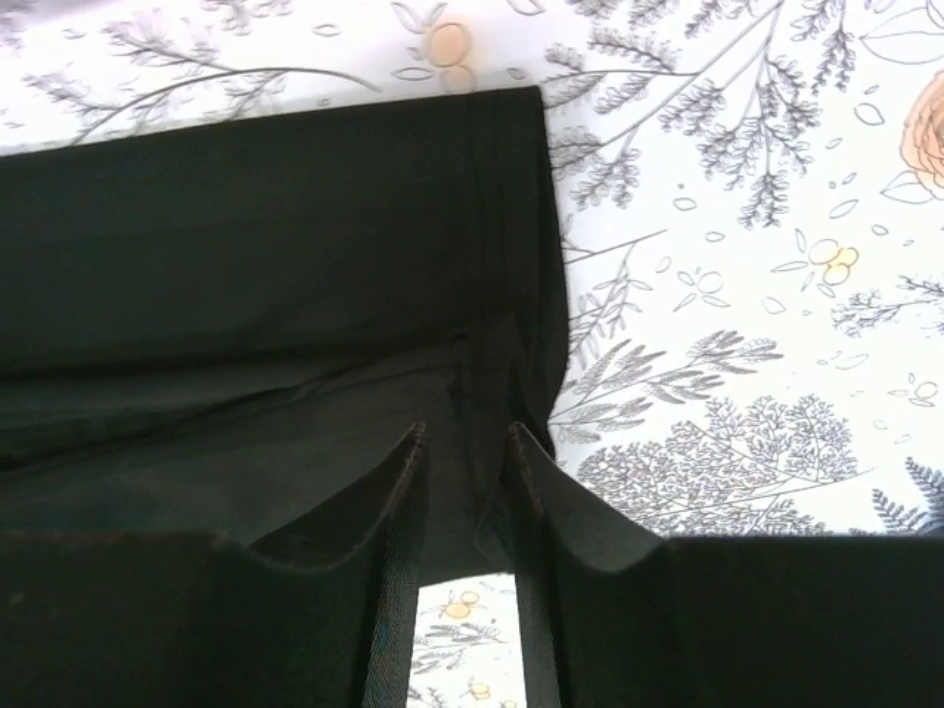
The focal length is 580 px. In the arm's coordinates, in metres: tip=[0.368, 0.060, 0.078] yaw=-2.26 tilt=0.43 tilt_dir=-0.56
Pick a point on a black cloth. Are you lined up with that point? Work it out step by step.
Black cloth: at (244, 301)
Where the gripper would land: (480, 334)
Error right in the picture ~ -0.085 m
Error up in the picture ~ 0.012 m
Picture right, in the arm's axes = (cos(yaw), sin(yaw)) = (cos(-2.26), sin(-2.26)) = (-0.636, -0.772)
Picture up, in the arm's axes = (-sin(yaw), cos(yaw)) = (0.772, -0.636)
Move = error right * picture right + error up * picture up = -0.085 * (-0.636, -0.772) + 0.012 * (0.772, -0.636) = (0.063, 0.058) m
Target = tip + move = (0.368, 0.060) + (0.063, 0.058) = (0.431, 0.118) m
Distance to move = sqrt(0.063**2 + 0.058**2) = 0.086 m
Lined up (within 0.02 m)? 0.086 >= 0.02, so no
